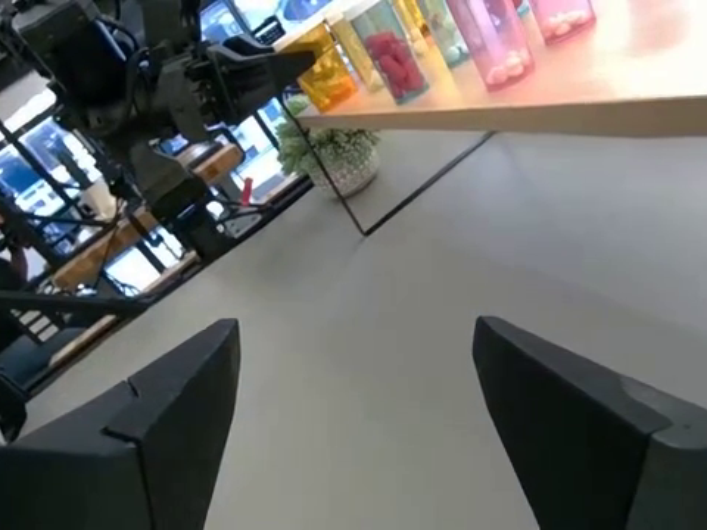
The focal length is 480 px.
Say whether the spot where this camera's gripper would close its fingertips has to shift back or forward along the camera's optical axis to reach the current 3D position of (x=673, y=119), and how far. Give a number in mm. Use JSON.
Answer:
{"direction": "forward", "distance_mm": 33}

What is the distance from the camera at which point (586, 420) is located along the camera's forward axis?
0.075 metres

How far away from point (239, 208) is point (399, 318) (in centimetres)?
45.7

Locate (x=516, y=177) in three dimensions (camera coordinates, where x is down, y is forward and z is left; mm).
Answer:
(-81, 457, -150)

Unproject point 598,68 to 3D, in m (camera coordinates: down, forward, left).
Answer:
(-0.071, 0.180, -0.088)

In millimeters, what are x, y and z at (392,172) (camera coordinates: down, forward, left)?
(-120, 636, -49)

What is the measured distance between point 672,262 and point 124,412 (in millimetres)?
310

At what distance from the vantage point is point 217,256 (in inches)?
28.80

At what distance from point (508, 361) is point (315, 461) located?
243 millimetres

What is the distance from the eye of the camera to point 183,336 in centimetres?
58.2

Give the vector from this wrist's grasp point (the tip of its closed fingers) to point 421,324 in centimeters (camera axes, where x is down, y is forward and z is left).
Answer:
(2.6, 25.2, -4.6)

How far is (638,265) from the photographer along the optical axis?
298 mm

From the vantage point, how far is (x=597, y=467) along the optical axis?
0.241 ft

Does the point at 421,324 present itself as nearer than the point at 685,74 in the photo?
No

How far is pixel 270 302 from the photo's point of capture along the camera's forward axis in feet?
1.732

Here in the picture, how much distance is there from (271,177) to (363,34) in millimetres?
577

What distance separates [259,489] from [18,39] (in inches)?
14.48

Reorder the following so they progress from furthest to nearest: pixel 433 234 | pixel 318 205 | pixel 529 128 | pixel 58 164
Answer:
pixel 58 164 → pixel 318 205 → pixel 433 234 → pixel 529 128

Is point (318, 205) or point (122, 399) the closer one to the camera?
point (122, 399)

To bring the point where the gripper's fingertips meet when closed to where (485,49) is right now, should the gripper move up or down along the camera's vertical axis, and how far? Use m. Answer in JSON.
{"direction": "up", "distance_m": 0.112}

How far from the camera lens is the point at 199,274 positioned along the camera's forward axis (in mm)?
738

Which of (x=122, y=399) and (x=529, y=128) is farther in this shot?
(x=529, y=128)

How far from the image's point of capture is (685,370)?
234mm

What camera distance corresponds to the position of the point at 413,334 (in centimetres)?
35.9

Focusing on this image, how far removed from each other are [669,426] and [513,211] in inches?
14.51

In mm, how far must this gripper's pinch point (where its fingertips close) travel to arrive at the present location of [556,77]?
147

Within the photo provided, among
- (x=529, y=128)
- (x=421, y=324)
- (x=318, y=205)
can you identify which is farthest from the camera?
(x=318, y=205)
